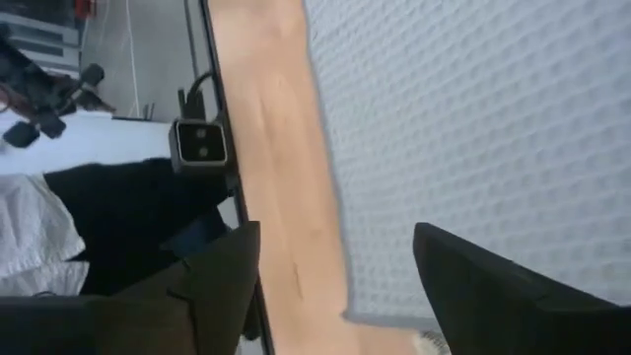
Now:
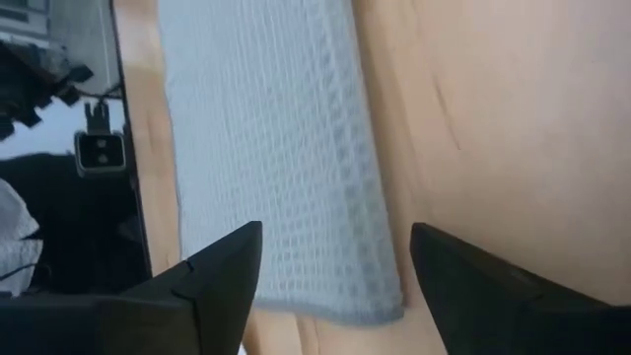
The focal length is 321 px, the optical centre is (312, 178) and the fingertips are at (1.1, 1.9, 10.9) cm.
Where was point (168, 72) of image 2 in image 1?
[316, 29]
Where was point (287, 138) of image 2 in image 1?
out of view
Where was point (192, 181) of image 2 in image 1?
[362, 164]
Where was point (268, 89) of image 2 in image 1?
out of view
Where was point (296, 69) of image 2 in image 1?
out of view
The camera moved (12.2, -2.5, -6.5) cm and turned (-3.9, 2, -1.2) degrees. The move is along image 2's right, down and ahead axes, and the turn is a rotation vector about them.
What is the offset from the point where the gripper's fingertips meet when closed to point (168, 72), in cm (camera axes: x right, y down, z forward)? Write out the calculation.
Match in image 1: (316, 29)
Lens distortion: small
Without the rotation = (316, 29) rotated by (3.9, -2, 1.2) degrees = (308, 2)
Parallax in x = 308 − 168 = 140 px
Pixels from centre = 308 − 312 = -4 px
Depth = (focal length × move right − pixels from centre × move ahead) ÷ parallax = (321 × 12.2 − (-4) × (-6.5)) ÷ 140 = (3916.2 − 26) ÷ 140 = 3890.2 ÷ 140 = 27.8 cm
Right of the camera ≈ -12.7 cm
Down from the camera ≈ -9.3 cm
Offset = (right, down, depth) − fingertips = (-12.7, -9.3, 27.8) − (1.1, 1.9, 10.9) = (-13.8, -11.2, 16.9) cm
Between the fingers? no
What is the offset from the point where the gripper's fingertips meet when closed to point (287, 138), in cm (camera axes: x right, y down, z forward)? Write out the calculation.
Match in image 1: out of view, so can't triangulate
Depth by eye ≈ 16.7 cm
Right of the camera = (x − centre x) × depth ÷ focal length = (287 − 312) × 16.7 ÷ 321 = -1.3 cm
Down from the camera = (y − centre y) × depth ÷ focal length = (138 − 178) × 16.7 ÷ 321 = -2.1 cm
Offset = (right, down, depth) − fingertips = (-1.3, -2.1, 16.7) − (1.1, 1.9, 10.9) = (-2.4, -4.0, 5.8) cm
Between the fingers? no
